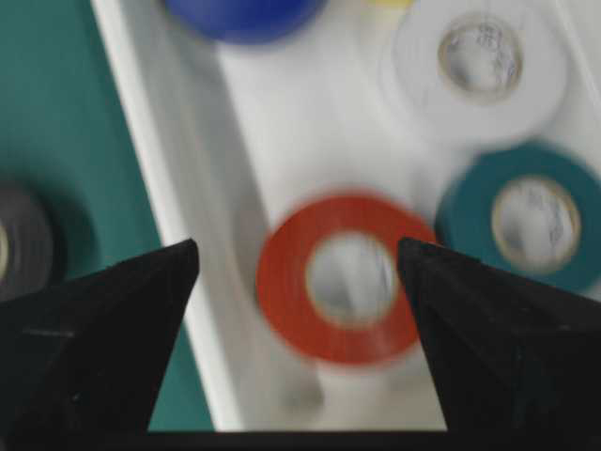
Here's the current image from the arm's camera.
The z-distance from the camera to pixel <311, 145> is 26.2 cm.
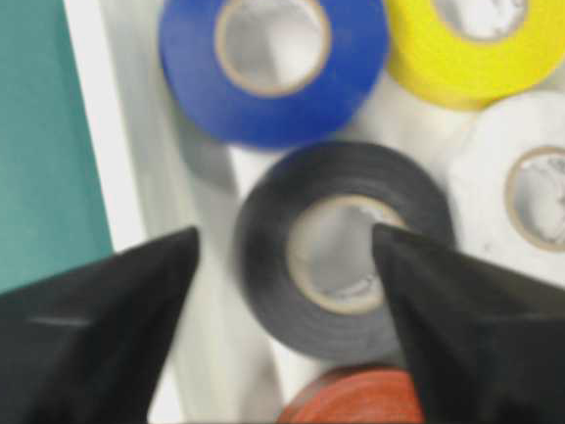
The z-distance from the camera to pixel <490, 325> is 8.7 cm.
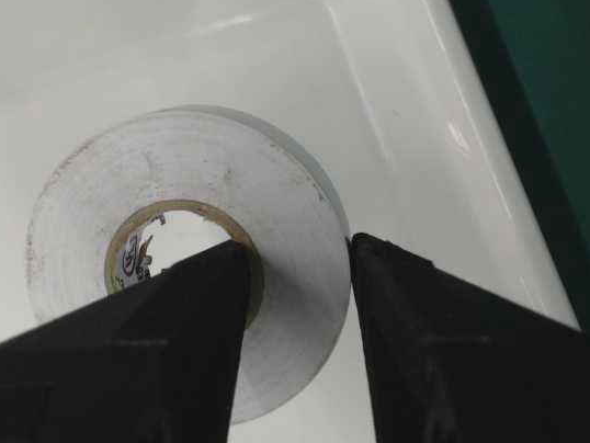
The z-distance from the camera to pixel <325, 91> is 26.3 cm.
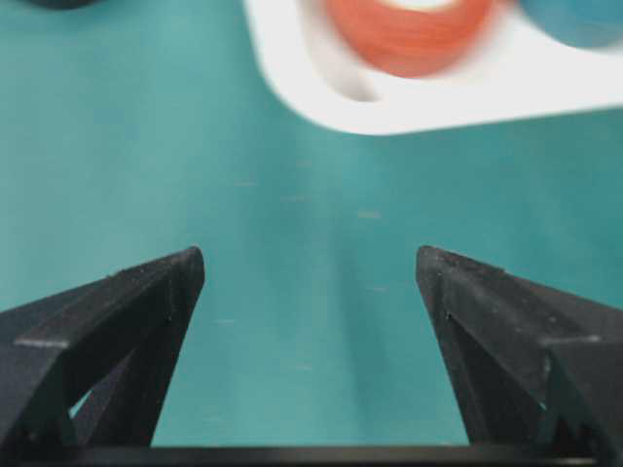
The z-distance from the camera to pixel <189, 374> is 22.8 cm.
